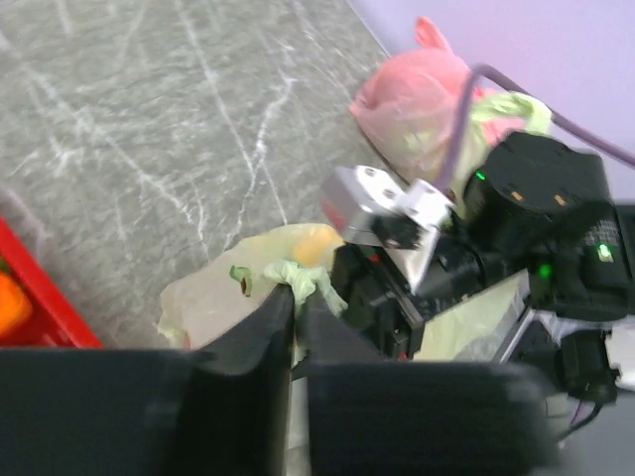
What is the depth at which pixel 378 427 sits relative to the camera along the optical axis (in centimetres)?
3.0

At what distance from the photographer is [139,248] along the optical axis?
1.284ft

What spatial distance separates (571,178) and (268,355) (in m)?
0.208

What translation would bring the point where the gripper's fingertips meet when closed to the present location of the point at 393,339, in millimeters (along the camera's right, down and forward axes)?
(53, 43, 86)

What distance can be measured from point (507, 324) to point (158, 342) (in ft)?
1.675

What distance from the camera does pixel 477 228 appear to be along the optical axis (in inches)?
9.36

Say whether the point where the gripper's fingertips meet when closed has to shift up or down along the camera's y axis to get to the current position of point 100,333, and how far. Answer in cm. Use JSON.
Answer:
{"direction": "down", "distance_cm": 6.7}

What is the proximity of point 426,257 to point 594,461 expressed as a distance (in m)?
0.597

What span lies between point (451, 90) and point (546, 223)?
40.3 cm

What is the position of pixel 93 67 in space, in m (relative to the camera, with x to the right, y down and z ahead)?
(-0.255, -0.198, 0.441)

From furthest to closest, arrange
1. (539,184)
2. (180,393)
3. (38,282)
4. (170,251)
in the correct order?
1. (170,251)
2. (38,282)
3. (539,184)
4. (180,393)

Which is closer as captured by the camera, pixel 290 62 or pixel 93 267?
pixel 93 267

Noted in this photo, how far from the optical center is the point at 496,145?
22.2 cm

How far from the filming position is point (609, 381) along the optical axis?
1.451ft

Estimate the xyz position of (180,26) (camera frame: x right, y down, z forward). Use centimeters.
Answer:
(-18.5, -29.1, 52.2)

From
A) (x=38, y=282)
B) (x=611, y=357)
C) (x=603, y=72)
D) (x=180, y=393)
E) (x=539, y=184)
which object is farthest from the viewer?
(x=603, y=72)

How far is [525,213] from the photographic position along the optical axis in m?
0.205

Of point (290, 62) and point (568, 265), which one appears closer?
point (568, 265)

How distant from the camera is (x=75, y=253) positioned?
1.191ft

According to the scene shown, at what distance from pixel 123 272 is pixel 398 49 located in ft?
2.217

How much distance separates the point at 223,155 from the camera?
0.478 m

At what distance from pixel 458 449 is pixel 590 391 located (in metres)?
0.561

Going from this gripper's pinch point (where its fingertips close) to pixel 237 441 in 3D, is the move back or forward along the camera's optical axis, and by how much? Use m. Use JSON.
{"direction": "back", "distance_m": 0.094}

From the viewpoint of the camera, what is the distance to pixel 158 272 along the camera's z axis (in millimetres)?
392

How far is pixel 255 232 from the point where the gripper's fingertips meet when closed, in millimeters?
317

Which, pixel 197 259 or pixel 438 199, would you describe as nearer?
pixel 438 199

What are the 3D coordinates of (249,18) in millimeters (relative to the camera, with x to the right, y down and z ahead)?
(-102, -340, 590)
